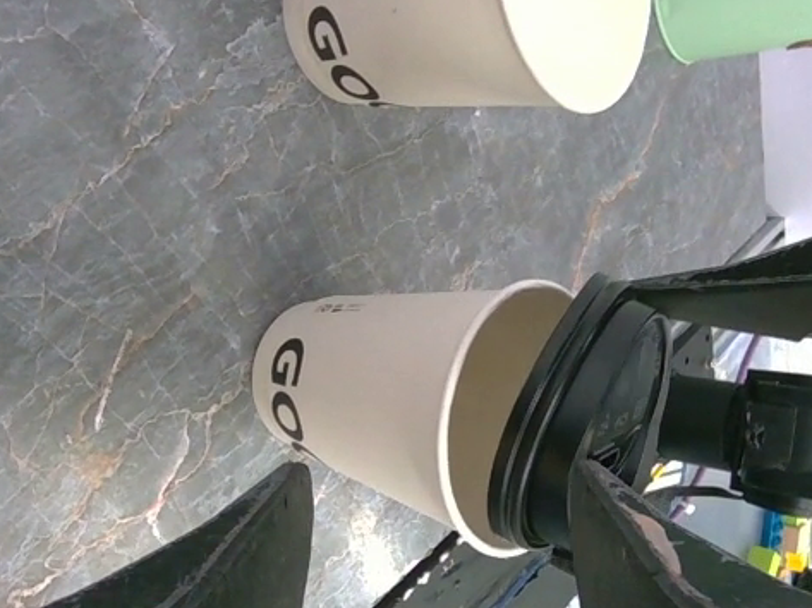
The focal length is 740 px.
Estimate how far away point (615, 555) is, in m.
0.108
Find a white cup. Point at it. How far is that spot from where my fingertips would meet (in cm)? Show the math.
Where the fingertips would meet: pixel (438, 476), depth ≈ 14.9 cm
White cup: pixel (412, 36), depth ≈ 23.4 cm
Ahead = object depth − fingertip depth = 23.4 − 14.9 = 8.5 cm
Right of the fingertips ≈ -0.9 cm
Down from the fingertips ≈ -12.8 cm
Distance = √(ahead² + right² + down²) = √(8.5² + (-0.9)² + (-12.8)²) = 15.4 cm
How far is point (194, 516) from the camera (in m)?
0.275
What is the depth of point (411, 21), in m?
0.230
